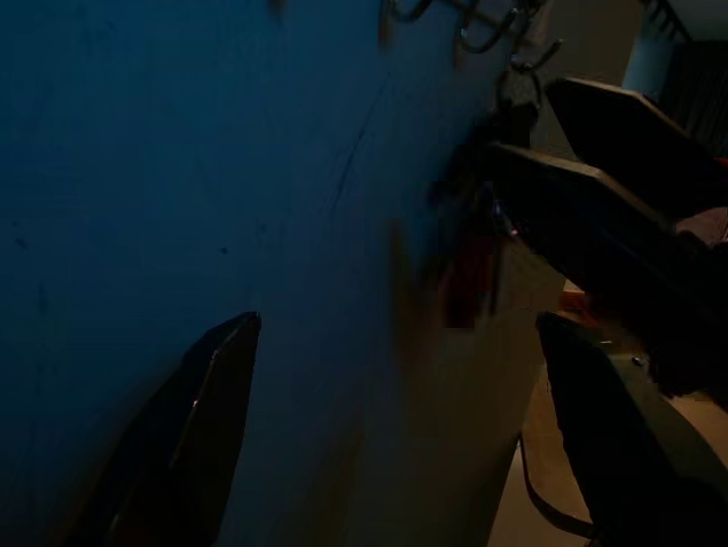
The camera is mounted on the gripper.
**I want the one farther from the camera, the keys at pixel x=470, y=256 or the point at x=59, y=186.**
keys at pixel x=470, y=256

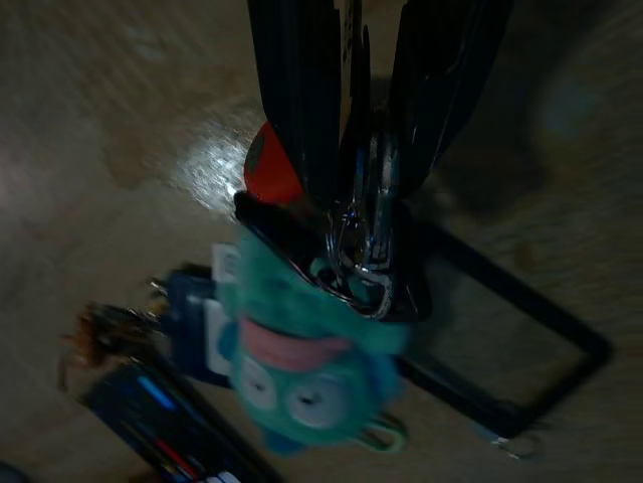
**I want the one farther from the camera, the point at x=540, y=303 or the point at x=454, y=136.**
point at x=540, y=303

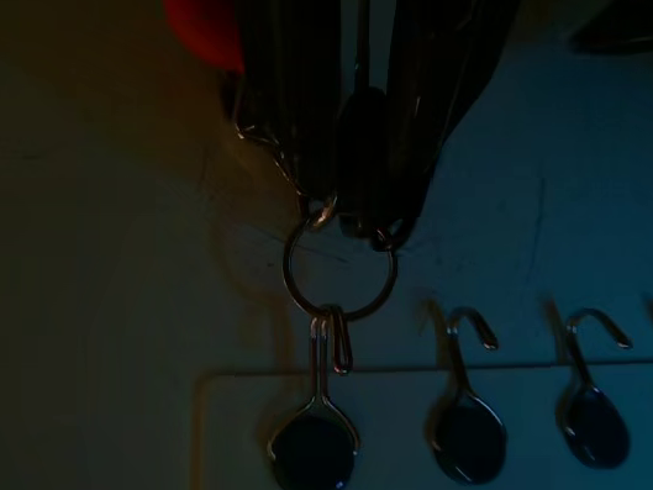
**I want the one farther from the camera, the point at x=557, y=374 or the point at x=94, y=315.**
point at x=557, y=374

